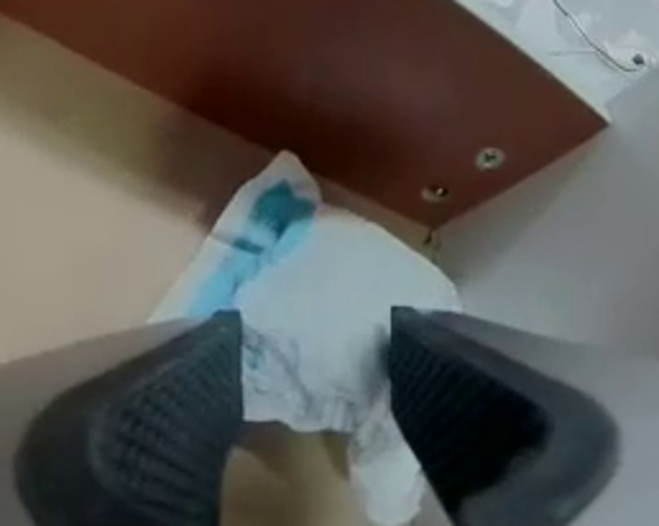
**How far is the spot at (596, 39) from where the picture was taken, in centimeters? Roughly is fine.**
97

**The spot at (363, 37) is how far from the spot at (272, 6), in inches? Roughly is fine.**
1

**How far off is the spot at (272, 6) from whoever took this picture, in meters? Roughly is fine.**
0.09

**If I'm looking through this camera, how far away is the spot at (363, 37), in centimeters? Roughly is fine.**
9

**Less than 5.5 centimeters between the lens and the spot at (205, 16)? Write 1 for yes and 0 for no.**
0

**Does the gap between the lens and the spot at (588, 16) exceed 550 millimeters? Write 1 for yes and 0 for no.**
1

